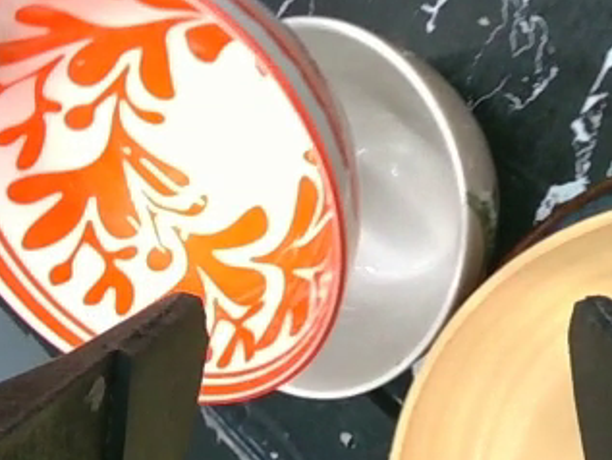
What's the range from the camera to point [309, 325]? 19.4 cm
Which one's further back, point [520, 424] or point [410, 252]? point [410, 252]
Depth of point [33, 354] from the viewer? 46.8 cm
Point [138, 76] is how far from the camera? 22.2 cm
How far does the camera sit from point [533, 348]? 23.0 cm
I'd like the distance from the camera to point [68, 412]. 9.8 cm
